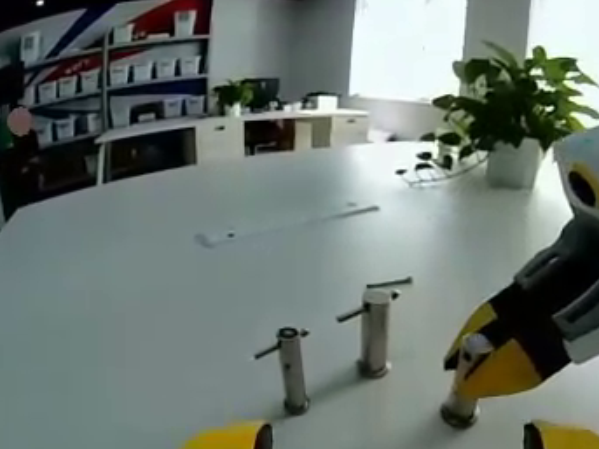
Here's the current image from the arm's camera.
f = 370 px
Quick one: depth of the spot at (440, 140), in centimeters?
79.1 cm.
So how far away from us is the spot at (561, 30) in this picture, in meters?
Depth: 1.904 m.
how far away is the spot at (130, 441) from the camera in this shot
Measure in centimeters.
20.0 cm, roughly.
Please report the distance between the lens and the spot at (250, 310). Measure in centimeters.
It's 34.6 cm away.
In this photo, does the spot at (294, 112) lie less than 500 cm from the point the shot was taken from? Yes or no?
Yes.
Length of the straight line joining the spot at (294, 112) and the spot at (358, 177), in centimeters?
Estimated: 277.4 cm.
